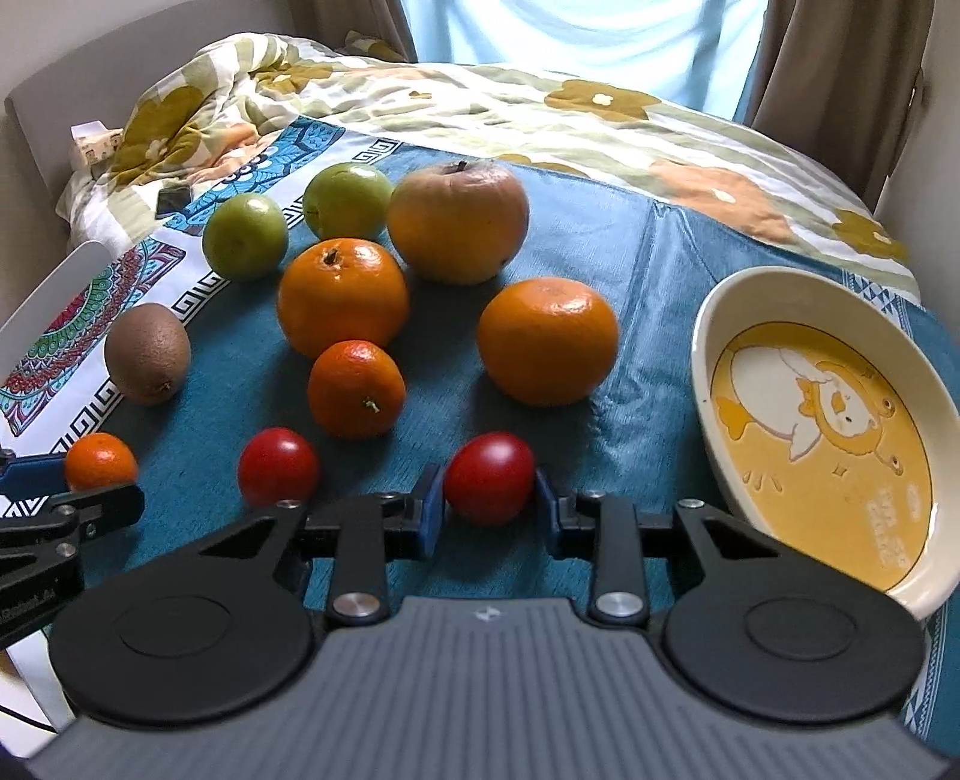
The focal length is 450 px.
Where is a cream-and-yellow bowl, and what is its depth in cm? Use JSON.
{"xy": [831, 426], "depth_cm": 18.2}
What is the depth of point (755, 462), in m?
0.171
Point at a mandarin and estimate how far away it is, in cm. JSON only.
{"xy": [548, 336], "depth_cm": 16.9}
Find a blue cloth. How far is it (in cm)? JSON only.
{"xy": [654, 258], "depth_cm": 26.6}
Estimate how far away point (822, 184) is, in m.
0.814
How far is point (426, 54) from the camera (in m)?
1.412
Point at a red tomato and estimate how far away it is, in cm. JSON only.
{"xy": [488, 480], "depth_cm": 13.2}
